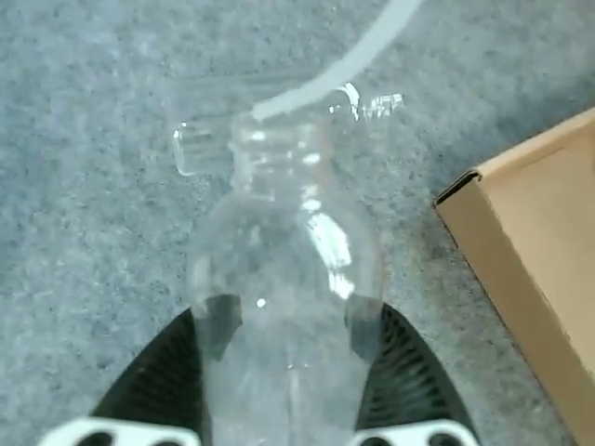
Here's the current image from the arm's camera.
Let me check the distance from point (152, 106) to point (47, 171).
(A) 4.7 inches
(B) 2.2 inches
B
Need depth of point (152, 106) from the camera.
(A) 11.9 inches
(B) 8.2 inches
B
Give the depth of point (410, 42) relative to the camera.
(A) 17.5 inches
(B) 9.9 inches
(C) 31.0 inches
(D) 5.6 inches
B
which one closer to camera, point (47, 171) or point (144, 420)?
(A) point (144, 420)
(B) point (47, 171)
A
From this vantage point, how far off is point (314, 104)?
(A) 8.9 inches
(B) 25.6 inches
(C) 15.1 inches
(D) 43.4 inches
A
Compared with point (454, 400), is point (219, 174) closer to the camera?
(A) Yes
(B) No
B
